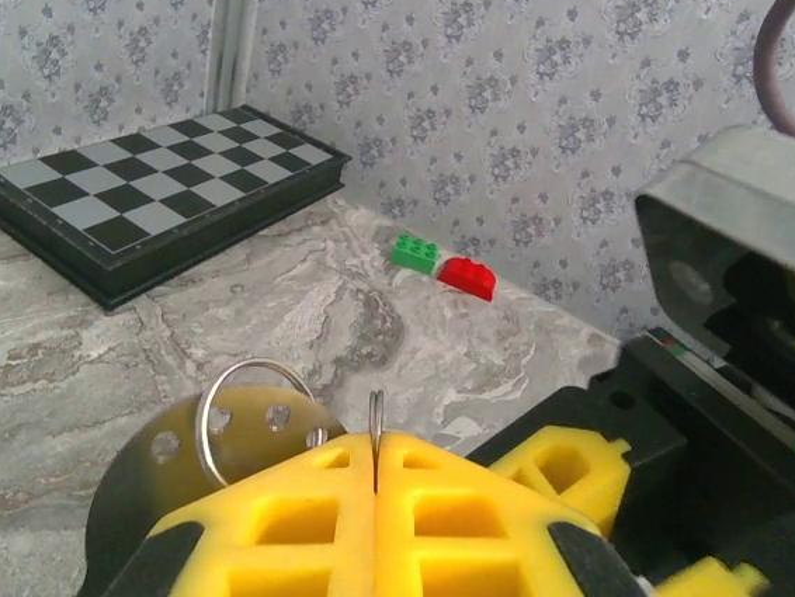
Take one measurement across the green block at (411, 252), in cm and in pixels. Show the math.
Physical span ≈ 4.8 cm
Opposite edges: (395, 247), (437, 260)
Span in pixels = √((437 - 395)² + (260 - 247)²) = 44 px
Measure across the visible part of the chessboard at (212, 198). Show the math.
Physical span ≈ 36.4 cm
Opposite edges: (25, 245), (345, 165)
Span in pixels = √((345 - 25)² + (245 - 165)²) = 330 px
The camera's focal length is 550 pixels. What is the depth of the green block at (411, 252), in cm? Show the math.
Depth = focal length × physical span / span in pixels = 550 × 4.8 / 44 = 60.0 cm
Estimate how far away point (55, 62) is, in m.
0.584
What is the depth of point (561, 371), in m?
0.534
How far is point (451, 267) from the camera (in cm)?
60.1
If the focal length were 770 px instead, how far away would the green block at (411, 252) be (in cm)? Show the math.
Depth = focal length × physical span / span in pixels = 770 × 4.8 / 44 = 84.0 cm
